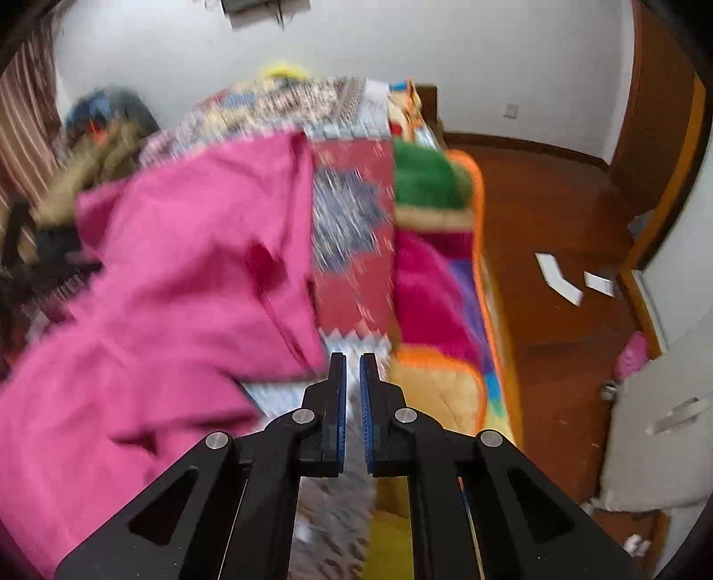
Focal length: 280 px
Checking: how far is the spot at column 501, row 111 from my camera right now? Report lengths in mm.
1134 mm.
Find the distance between the spot at column 317, row 144 and the camera. Report lengths in mm.
273 mm.
Guess how far the spot at column 338, row 417 is from the lens. Report lengths in mm.
75 mm.
Order the spot at column 201, row 267 and the spot at column 334, row 419 by distance to the camera: which is closest?
The spot at column 334, row 419.
